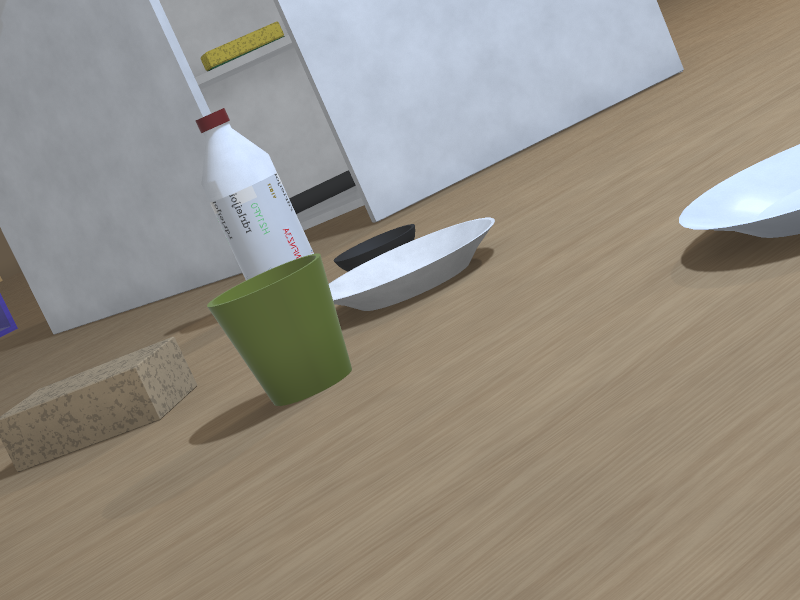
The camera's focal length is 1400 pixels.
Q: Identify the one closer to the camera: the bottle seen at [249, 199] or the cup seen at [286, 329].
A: the cup
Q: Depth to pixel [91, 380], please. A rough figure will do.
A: ~3 ft
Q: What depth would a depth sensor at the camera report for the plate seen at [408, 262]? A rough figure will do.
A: ~4 ft
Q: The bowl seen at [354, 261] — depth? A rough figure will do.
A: ~4 ft
